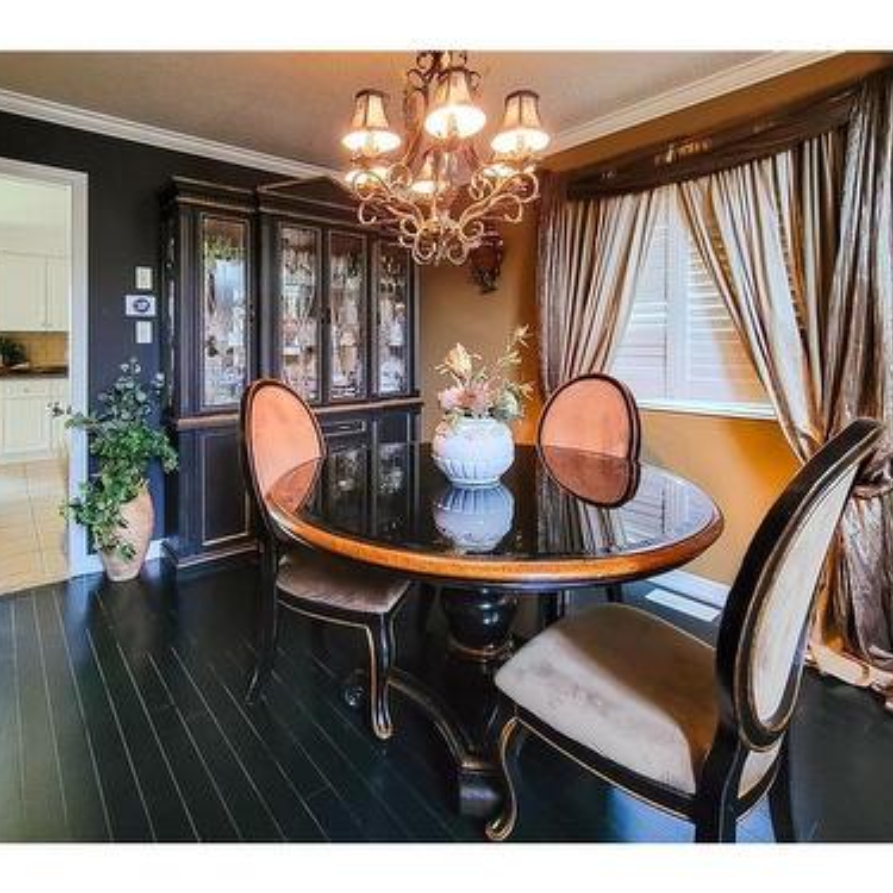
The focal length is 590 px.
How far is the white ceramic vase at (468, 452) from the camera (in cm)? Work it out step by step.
Opposite edges: (431, 452), (514, 452)
Real size ≈ 26.3 cm
Size in the image = 514 - 431 = 83 px
Distance = focal length × real size / size in the image = 590 × 26.3 / 83 = 187.0 cm
